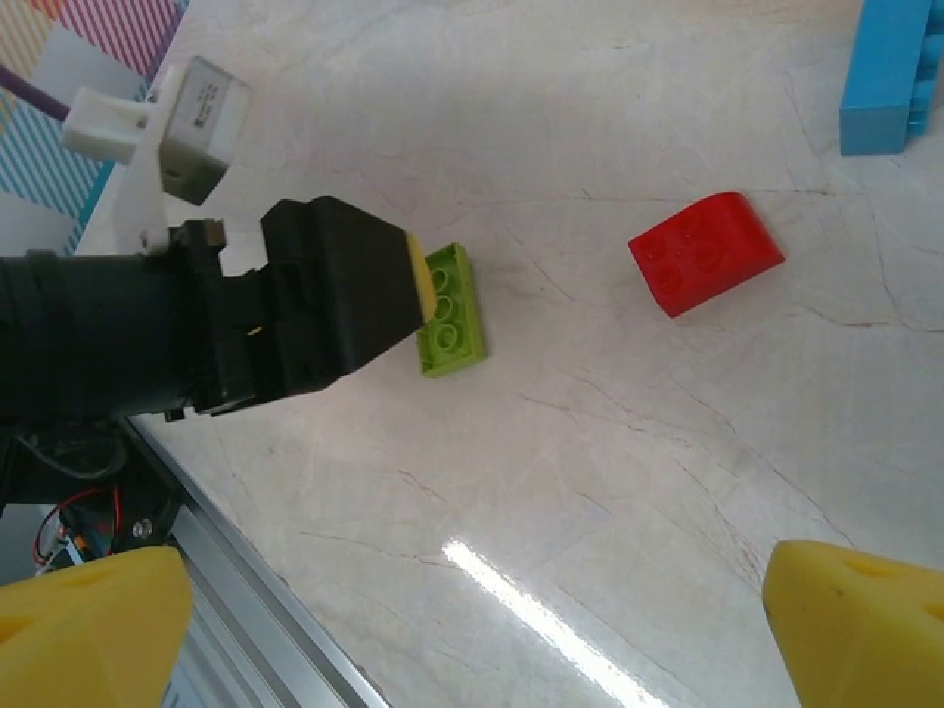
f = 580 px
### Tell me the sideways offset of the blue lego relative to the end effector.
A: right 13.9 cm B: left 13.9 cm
A

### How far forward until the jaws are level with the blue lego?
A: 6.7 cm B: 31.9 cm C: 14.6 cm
C

